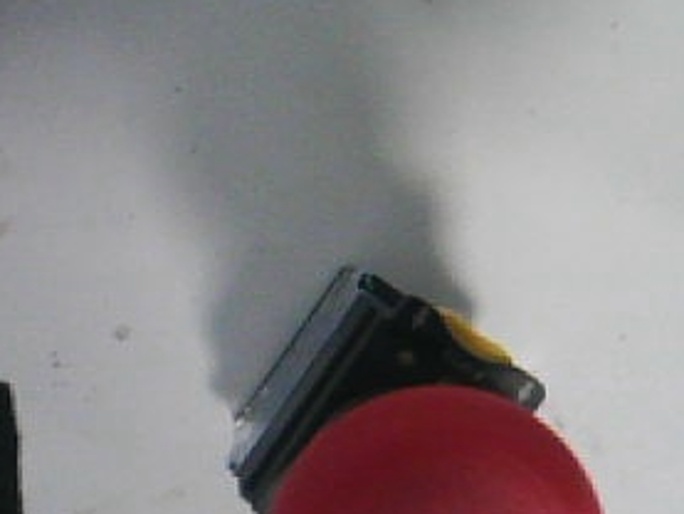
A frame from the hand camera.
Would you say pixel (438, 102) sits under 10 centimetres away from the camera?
no
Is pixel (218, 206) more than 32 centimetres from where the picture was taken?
no
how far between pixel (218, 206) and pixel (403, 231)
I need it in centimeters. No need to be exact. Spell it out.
three centimetres
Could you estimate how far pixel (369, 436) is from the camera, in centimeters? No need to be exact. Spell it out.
fourteen centimetres
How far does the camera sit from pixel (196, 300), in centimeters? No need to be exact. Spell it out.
twenty-one centimetres
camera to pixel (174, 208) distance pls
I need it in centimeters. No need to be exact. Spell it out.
twenty-one centimetres
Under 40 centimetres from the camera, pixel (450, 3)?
yes
